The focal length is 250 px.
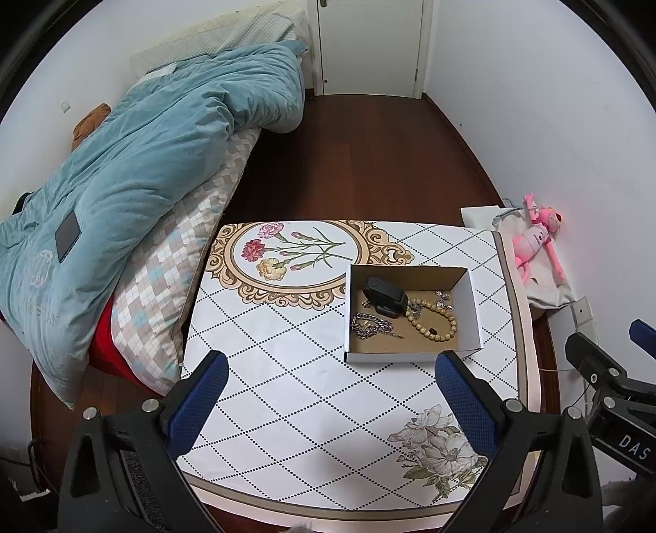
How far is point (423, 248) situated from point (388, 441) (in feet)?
1.049

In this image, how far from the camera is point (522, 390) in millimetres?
293

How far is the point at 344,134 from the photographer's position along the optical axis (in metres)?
1.372

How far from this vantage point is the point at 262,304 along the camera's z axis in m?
0.387

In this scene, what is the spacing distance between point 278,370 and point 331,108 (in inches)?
74.59

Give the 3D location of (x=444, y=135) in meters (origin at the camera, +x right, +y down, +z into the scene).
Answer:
(0.784, -0.986, 1.395)

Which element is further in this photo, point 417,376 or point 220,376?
point 417,376

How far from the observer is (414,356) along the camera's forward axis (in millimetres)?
295

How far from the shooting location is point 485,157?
105.5cm

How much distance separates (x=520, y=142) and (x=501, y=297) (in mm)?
876

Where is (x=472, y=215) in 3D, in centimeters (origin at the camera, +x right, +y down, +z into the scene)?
(49.8, -22.2, 76.3)

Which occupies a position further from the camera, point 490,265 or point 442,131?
point 442,131

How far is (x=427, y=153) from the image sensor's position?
4.156 ft

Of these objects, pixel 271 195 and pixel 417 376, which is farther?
pixel 271 195

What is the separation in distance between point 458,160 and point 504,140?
42.0 centimetres

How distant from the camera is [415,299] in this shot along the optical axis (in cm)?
37.1

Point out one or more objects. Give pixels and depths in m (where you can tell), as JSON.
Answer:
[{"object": "wooden bead bracelet", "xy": [435, 325]}, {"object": "teal duvet", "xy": [135, 176], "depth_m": 0.339}, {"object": "open white cardboard box", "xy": [472, 304], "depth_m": 0.305}, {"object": "silver chain", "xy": [371, 326]}, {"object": "pink plush toy", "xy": [533, 242], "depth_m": 0.640}, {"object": "patterned table", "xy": [287, 390], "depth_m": 0.323}]

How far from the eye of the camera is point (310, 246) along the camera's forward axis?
43.5 cm
